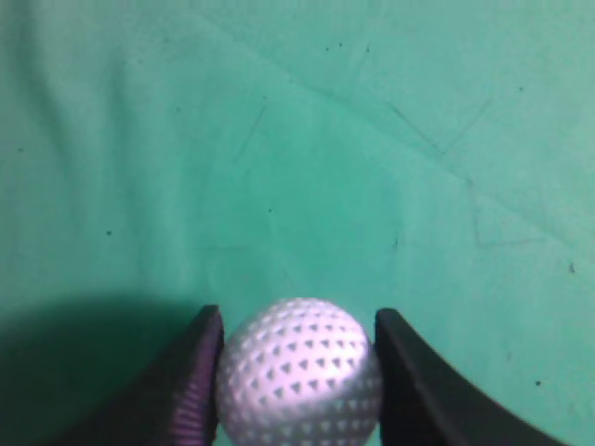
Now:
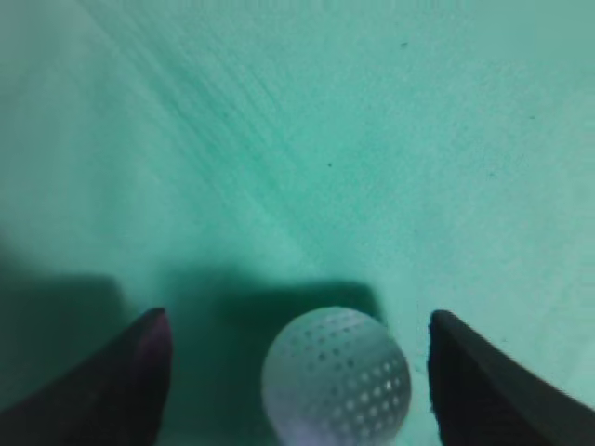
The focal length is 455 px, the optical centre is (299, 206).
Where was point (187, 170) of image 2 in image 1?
out of view
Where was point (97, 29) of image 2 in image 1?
out of view
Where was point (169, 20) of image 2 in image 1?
out of view
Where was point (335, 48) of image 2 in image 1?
out of view
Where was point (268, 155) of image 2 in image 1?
out of view
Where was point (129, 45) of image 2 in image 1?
out of view
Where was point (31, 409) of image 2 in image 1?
on the gripper
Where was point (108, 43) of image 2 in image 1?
out of view
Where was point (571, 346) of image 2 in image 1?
out of view
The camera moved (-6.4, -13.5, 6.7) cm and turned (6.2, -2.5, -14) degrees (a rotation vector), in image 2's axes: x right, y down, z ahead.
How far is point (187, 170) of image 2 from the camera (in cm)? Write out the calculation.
Match in image 1: out of view, so can't triangulate
Depth: about 16.4 cm
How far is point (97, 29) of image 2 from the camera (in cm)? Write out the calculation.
Match in image 1: out of view, so can't triangulate
Depth: about 16.8 cm
